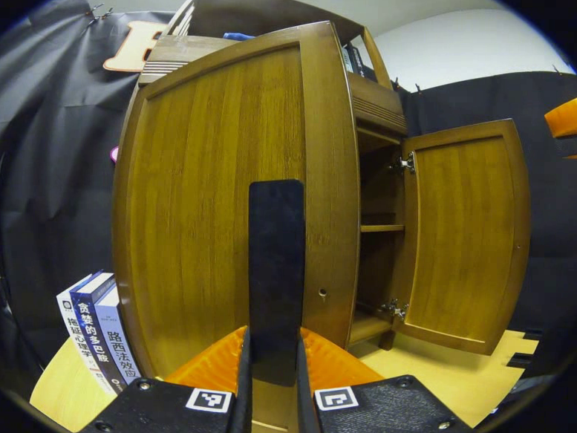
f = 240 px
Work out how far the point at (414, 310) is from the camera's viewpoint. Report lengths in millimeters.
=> About 442 mm.
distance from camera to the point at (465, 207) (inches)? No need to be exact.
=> About 14 in.
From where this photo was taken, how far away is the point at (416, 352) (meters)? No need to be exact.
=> About 0.46 m.
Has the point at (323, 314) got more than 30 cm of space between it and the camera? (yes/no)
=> No.
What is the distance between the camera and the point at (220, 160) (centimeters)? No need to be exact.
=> About 17 cm.
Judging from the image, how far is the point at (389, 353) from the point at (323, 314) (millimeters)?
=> About 544 mm.
